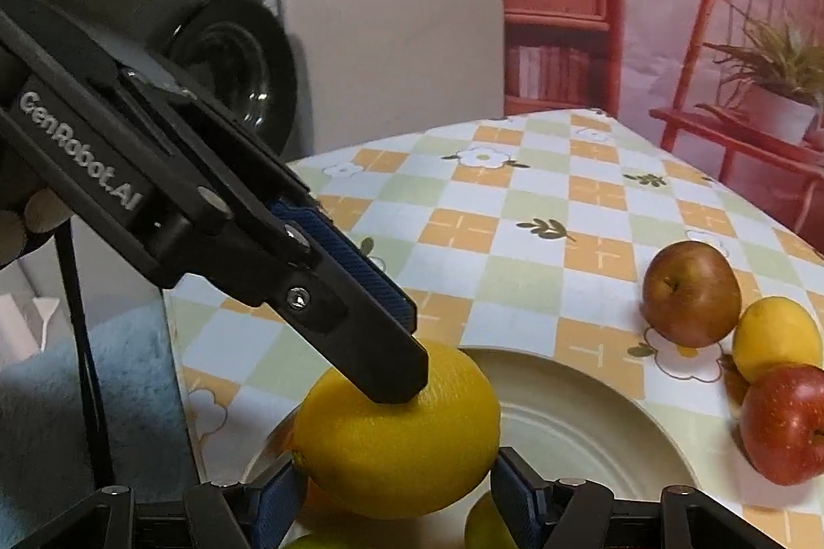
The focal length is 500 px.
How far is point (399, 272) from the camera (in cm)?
34.5
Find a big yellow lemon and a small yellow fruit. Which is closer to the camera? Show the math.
Big yellow lemon: at (412, 458), depth ≈ 12.2 cm
Small yellow fruit: at (776, 331), depth ≈ 21.8 cm
Depths: 12.2 < 21.8
Closer: big yellow lemon
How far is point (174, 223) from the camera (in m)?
0.081
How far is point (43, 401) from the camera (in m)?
0.261
